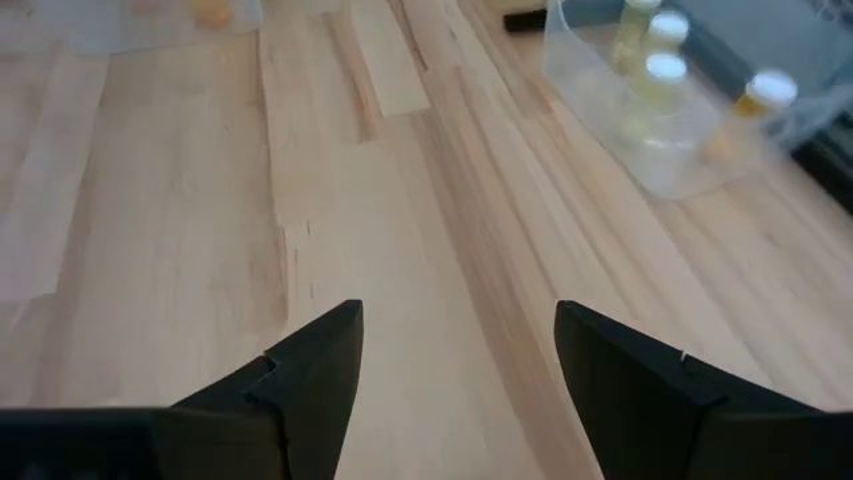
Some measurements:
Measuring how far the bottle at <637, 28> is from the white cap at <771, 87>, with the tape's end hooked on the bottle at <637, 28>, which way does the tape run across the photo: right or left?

Right.

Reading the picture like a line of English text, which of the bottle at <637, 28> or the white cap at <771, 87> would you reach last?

The white cap.

